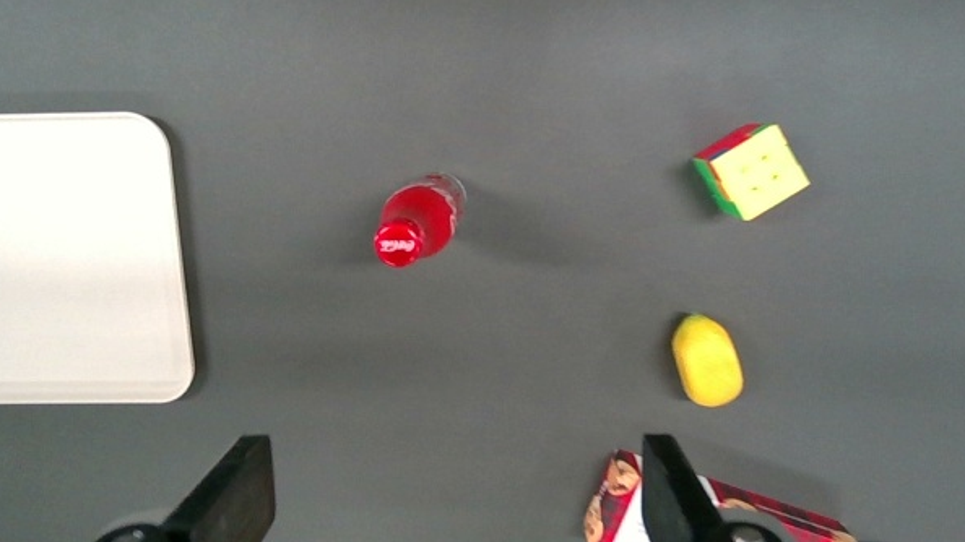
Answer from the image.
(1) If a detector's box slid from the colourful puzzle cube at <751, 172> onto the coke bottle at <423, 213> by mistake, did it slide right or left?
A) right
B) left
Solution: B
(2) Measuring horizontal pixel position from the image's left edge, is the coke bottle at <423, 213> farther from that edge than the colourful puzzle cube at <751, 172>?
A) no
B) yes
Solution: A
